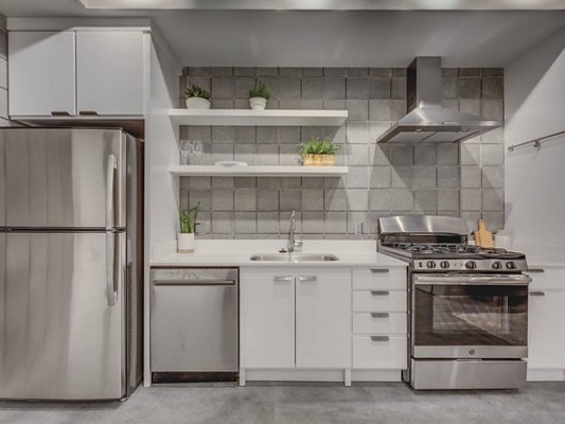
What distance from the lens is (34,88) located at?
2.45 meters

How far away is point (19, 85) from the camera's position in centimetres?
245

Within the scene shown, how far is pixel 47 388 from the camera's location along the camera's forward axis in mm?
2211

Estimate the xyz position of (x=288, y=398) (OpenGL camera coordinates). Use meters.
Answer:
(0.04, -1.21, -2.34)

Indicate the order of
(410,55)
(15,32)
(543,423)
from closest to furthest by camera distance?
(543,423), (15,32), (410,55)

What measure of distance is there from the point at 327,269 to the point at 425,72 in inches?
71.8

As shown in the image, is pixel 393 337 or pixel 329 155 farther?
pixel 329 155

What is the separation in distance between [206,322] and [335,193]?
5.03 ft

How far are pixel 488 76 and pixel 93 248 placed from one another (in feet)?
11.3

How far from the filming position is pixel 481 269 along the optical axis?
2375 mm

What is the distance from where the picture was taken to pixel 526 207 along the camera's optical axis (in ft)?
9.56

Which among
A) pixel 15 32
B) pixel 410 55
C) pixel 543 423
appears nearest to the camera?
pixel 543 423

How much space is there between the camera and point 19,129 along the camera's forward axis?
2190 mm

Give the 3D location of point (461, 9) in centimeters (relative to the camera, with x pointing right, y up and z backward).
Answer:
(114, 129, -227)

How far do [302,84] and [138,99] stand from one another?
1410mm

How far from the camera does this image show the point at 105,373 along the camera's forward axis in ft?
7.28

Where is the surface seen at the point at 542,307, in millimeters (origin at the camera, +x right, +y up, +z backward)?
(1792, -662, -2462)

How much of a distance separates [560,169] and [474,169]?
693 millimetres

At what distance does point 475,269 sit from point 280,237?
1.52m

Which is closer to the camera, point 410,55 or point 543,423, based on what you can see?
point 543,423

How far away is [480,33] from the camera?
8.43 ft

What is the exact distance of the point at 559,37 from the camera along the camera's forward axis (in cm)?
258

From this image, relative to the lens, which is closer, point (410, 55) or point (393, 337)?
point (393, 337)
